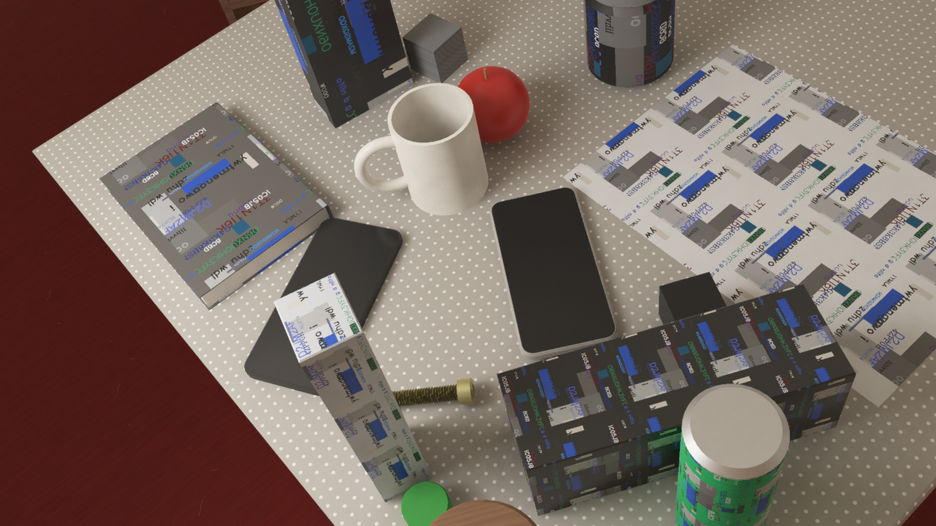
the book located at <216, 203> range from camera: 77 cm
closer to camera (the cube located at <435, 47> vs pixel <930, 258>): Pixel <930, 258>
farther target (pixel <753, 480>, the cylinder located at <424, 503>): The cylinder located at <424, 503>
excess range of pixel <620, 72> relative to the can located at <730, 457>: 33 cm
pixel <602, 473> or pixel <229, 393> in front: Pixel <602, 473>
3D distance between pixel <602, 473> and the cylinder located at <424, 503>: 12 cm
